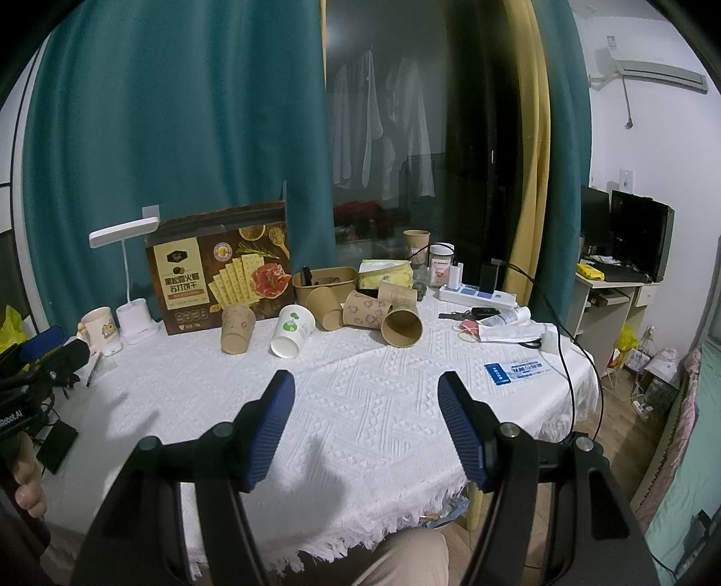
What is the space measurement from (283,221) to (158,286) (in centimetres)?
33.3

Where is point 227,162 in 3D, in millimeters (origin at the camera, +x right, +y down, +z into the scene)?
(-351, -355, 579)

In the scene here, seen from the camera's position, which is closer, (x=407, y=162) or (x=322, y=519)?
(x=322, y=519)

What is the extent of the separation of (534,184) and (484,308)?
2.043 ft

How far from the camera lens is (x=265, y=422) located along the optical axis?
0.287 ft

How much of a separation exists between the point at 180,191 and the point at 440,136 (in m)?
1.250

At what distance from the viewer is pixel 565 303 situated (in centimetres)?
91.3

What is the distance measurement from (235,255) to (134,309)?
0.326m

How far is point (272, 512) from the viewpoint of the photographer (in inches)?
8.73

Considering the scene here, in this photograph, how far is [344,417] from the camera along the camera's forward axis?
1.184 ft

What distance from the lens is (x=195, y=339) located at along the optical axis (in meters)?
0.541

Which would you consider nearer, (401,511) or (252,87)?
(401,511)

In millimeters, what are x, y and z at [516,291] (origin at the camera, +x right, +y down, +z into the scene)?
(622, -41, 1013)

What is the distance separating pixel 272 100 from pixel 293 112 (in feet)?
0.229

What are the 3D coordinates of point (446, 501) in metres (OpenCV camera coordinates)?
(0.114, 0.280, 0.300)

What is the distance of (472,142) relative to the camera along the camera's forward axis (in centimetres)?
105.8

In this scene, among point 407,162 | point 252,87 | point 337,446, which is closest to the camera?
point 337,446

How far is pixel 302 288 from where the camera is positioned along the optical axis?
2.159 feet

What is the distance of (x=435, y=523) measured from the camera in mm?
527

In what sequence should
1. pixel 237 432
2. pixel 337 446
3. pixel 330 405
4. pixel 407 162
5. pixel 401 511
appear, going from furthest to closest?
pixel 407 162 → pixel 330 405 → pixel 337 446 → pixel 401 511 → pixel 237 432

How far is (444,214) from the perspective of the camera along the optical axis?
1350mm

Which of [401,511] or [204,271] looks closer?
[401,511]

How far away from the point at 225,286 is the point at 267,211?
0.630 ft
